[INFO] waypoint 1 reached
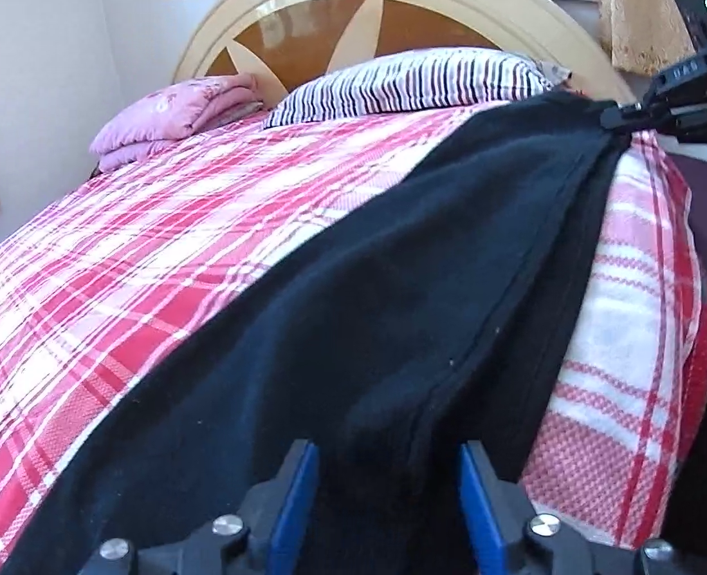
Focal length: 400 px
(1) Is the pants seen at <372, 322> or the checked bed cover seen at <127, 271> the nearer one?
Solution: the pants
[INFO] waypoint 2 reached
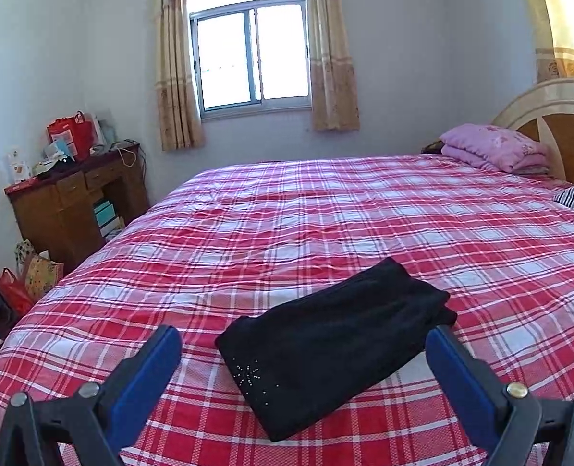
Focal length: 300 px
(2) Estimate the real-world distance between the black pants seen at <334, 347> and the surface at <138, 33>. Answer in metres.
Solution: 2.931 meters
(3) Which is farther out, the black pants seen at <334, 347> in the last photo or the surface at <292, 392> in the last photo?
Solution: the black pants seen at <334, 347> in the last photo
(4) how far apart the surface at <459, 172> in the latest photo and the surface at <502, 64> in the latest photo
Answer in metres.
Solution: 1.085 meters
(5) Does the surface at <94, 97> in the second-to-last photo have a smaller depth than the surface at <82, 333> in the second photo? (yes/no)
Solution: no
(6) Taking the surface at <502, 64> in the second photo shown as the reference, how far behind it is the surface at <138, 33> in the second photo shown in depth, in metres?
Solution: 0.649 meters
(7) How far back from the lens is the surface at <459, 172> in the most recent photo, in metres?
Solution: 1.150 meters
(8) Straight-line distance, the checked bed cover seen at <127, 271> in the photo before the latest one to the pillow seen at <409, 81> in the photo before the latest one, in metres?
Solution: 0.597 meters
